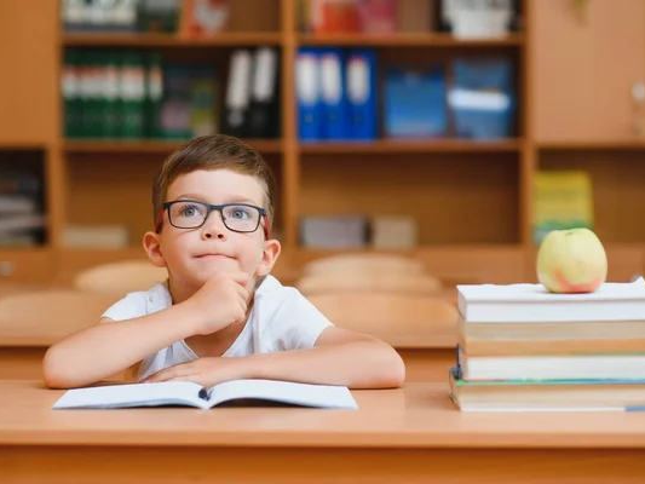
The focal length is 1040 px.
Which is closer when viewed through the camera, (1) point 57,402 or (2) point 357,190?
(1) point 57,402

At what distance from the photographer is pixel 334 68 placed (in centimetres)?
455

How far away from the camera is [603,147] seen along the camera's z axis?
191 inches

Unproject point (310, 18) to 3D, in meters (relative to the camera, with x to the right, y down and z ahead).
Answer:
(-0.05, -0.98, 4.60)

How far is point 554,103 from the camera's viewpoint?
4548 mm

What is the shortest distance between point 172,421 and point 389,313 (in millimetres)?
1534

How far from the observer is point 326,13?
15.2ft

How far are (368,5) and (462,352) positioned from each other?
3.51m

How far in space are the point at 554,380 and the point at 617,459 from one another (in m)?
0.13

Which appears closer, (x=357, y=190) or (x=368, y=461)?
(x=368, y=461)

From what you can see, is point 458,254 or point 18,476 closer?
point 18,476

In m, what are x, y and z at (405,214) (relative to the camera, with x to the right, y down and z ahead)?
(0.40, -0.13, 4.99)

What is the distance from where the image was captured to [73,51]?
4669 millimetres

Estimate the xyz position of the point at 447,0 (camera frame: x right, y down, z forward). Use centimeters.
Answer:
(55, -106, 456)

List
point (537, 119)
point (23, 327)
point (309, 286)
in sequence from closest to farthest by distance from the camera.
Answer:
point (23, 327) < point (309, 286) < point (537, 119)

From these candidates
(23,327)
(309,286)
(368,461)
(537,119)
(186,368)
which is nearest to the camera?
(368,461)

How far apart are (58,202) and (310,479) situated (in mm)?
3602

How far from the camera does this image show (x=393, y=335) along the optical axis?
239 centimetres

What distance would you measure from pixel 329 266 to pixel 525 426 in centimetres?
273

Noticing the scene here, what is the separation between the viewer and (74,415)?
135cm

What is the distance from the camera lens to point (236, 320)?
1.61 meters

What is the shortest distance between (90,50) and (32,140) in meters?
0.50

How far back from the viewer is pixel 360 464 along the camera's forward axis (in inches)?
50.0
